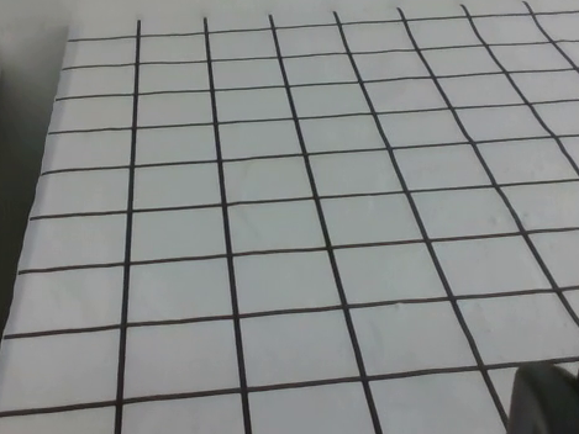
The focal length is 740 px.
What is the Euclidean distance between the spot at pixel [41, 414] and the bare table at pixel [291, 233]? Roughly is fine. -> Estimated: 15 cm.
Camera distance of the bare table at pixel [291, 233]? Roughly is fine. -> Close to 37 cm.
I'm trying to figure out if the spot at pixel [99, 433] or the spot at pixel [322, 315] is closer to the camera. Which? -> The spot at pixel [99, 433], by the look of it.
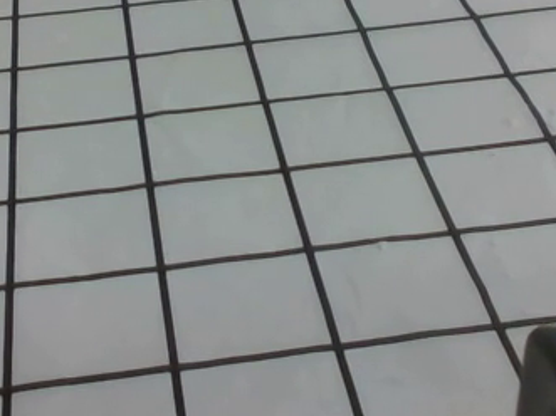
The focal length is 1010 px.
What is the Euclidean distance between the spot at pixel [346, 242] and the spot at pixel [86, 282]? Roughly is fine. -> Estimated: 9 cm.
Camera distance of the spot at pixel [402, 222]? Roughly is fine. -> Close to 35 cm.
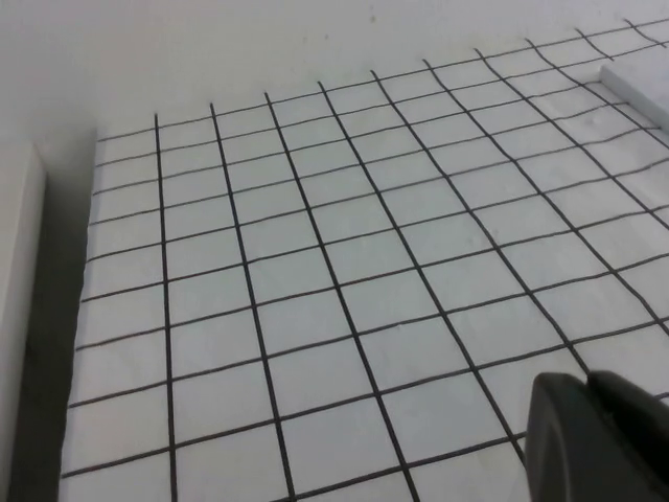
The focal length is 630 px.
What is the Euclidean distance between the bare gridded desk at pixel [315, 272] and the spot at pixel [517, 432]? Roughly is fine. -> Estimated: 15 cm.
Camera distance of the bare gridded desk at pixel [315, 272]? Roughly is fine. -> Close to 38 cm.
